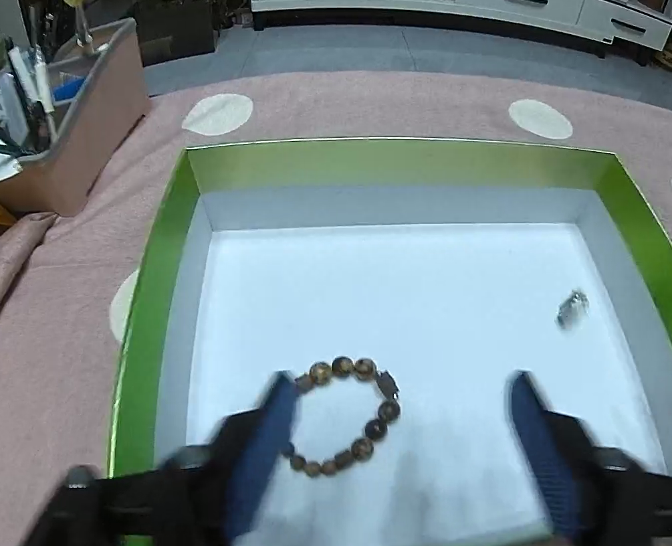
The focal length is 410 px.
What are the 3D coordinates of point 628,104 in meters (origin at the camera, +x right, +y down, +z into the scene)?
(0.369, -0.222, 0.398)

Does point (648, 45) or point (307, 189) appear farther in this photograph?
point (648, 45)

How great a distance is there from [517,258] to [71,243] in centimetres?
33.4

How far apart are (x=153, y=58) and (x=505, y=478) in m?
1.746

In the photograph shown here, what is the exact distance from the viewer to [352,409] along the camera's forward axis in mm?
204

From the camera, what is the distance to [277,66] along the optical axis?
4.306 feet

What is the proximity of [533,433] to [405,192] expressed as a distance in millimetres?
185

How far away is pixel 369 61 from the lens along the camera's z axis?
52.28 inches

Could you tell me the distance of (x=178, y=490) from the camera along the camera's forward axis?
0.068 meters

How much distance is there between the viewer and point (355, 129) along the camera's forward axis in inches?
13.62

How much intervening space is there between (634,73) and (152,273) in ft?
7.483

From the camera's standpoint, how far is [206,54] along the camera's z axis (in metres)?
1.401

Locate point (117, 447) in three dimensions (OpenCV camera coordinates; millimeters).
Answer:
(-83, 63, 127)

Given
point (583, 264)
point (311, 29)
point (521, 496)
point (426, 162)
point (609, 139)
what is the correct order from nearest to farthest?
point (521, 496), point (426, 162), point (583, 264), point (609, 139), point (311, 29)

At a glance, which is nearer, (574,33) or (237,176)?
(237,176)

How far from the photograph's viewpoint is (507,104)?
14.86 inches

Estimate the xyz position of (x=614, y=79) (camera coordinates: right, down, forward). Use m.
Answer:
(1.231, -0.902, 1.403)

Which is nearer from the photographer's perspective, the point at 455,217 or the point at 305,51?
the point at 455,217

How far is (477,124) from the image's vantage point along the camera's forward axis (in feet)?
1.162

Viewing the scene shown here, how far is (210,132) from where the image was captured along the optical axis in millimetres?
347

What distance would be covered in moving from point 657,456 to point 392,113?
0.350 metres

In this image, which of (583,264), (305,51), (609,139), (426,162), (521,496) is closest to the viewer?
(521,496)

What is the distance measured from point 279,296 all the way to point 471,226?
0.138m
